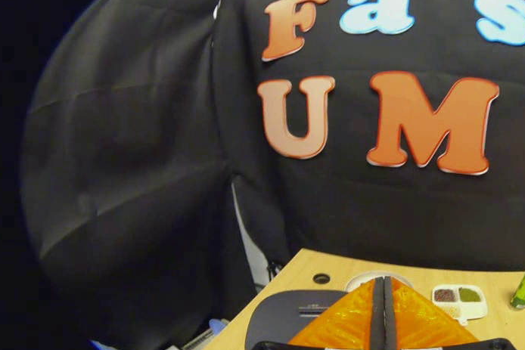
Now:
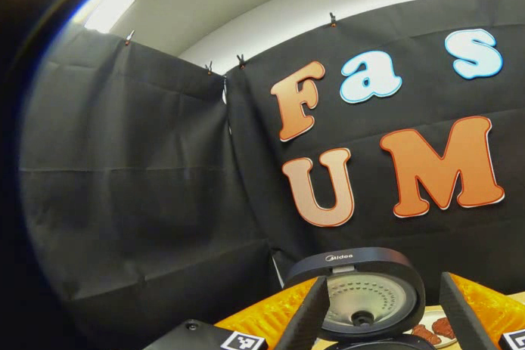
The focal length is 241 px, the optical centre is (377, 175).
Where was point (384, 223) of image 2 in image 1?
[353, 165]
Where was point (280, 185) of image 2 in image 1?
[252, 105]
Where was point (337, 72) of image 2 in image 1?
[344, 0]
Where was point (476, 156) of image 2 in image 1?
[472, 121]
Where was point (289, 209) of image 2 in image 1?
[257, 131]
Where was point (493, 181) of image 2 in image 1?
[481, 152]
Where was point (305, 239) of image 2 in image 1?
[268, 166]
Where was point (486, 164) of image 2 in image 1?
[479, 132]
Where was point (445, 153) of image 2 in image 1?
[440, 108]
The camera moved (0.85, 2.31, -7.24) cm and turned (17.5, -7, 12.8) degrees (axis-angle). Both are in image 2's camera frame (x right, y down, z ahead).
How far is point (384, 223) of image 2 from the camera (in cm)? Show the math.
Match in image 1: (353, 165)
Lens distortion: too large to triangulate
Depth ~ 79.8 cm
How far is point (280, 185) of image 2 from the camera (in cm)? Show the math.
Match in image 1: (252, 105)
Lens distortion: too large to triangulate
Depth ~ 101.3 cm
